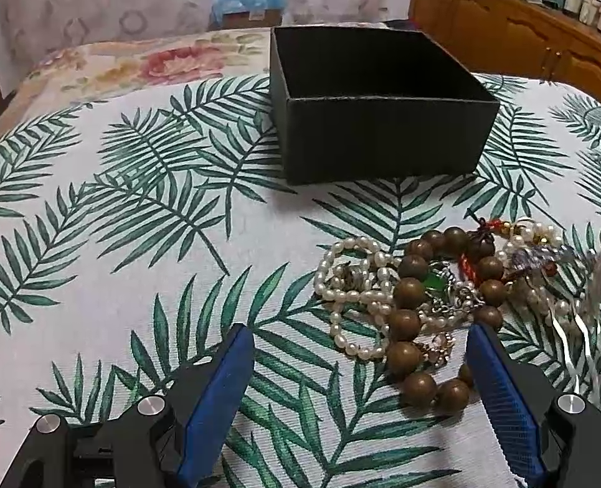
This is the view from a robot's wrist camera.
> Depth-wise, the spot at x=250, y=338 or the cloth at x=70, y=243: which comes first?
the spot at x=250, y=338
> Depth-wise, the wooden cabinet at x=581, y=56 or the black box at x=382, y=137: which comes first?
the black box
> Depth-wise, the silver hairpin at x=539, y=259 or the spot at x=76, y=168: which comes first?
the silver hairpin at x=539, y=259
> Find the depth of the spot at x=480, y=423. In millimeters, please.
130 mm
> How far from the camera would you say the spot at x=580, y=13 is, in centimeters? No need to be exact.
115 cm
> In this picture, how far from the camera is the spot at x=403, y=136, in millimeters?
205 mm
